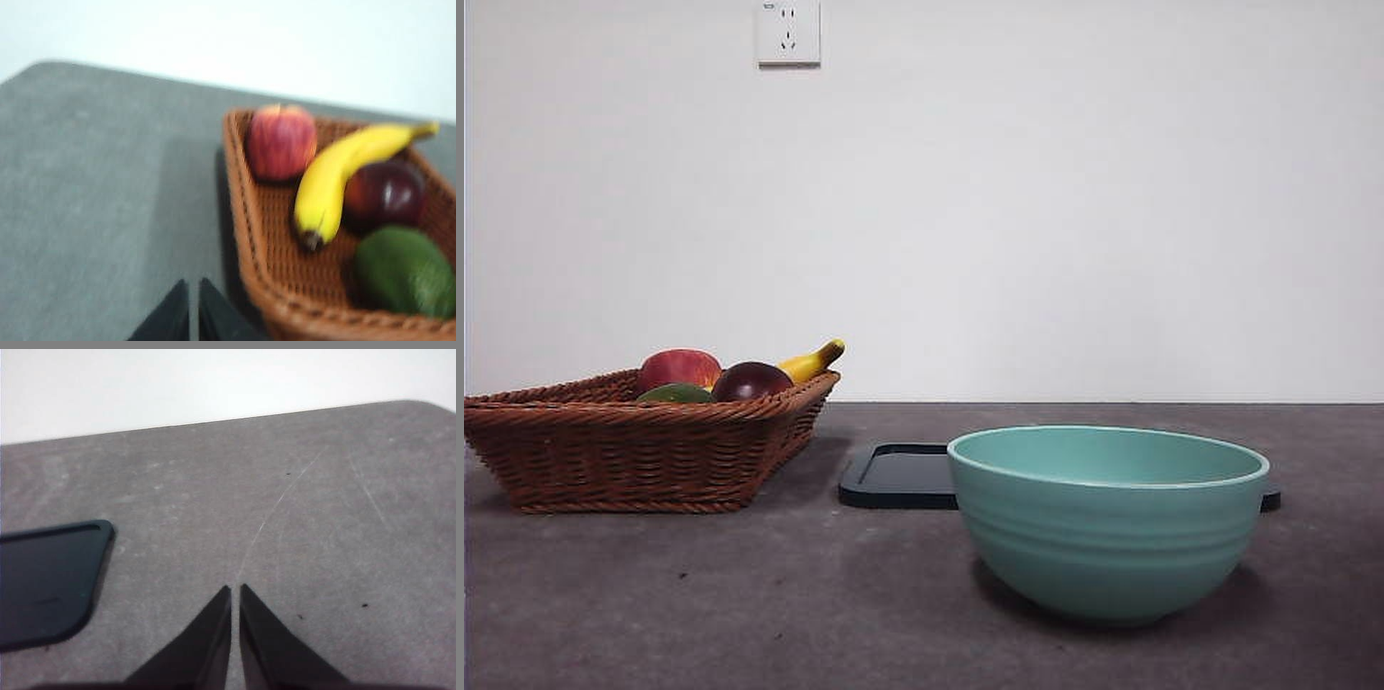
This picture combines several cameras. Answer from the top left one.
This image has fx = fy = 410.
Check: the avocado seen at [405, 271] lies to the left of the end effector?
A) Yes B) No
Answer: B
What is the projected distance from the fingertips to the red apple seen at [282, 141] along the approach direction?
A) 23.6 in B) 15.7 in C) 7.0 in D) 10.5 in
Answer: D
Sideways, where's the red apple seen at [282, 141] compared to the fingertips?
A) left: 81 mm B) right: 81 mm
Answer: B
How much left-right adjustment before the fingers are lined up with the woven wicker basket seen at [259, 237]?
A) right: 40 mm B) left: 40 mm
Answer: A
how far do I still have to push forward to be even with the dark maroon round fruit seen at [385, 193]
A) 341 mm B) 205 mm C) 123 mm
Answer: B
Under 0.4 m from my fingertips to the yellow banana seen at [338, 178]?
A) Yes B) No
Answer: A
